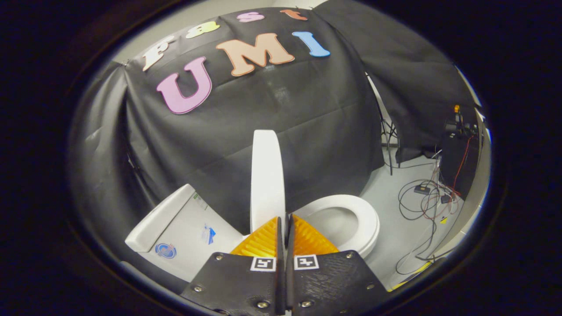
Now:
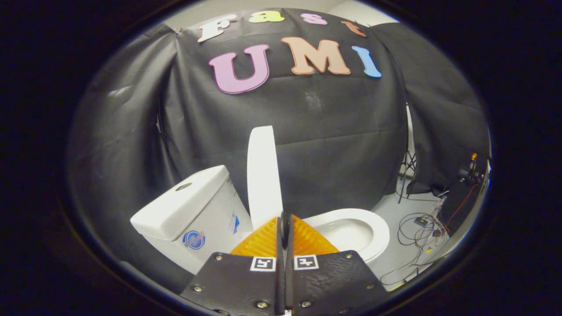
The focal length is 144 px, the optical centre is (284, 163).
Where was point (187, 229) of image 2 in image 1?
[157, 242]
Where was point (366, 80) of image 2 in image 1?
[314, 61]
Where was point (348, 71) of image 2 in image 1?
[292, 57]
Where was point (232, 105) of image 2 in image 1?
[187, 124]
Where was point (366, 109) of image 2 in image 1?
[321, 89]
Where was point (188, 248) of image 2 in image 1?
[162, 257]
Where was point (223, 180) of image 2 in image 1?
[188, 198]
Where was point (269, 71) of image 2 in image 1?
[212, 81]
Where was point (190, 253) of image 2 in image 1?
[166, 262]
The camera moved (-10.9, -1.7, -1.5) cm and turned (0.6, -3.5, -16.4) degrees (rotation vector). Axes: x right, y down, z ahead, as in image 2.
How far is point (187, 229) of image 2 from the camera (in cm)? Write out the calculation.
Match in image 1: (157, 242)
Lens distortion: too large to triangulate
Depth by eye ≈ 15.8 cm
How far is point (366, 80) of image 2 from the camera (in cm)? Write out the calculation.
Match in image 1: (314, 61)
Lens distortion: too large to triangulate
Depth by eye ≈ 62.2 cm
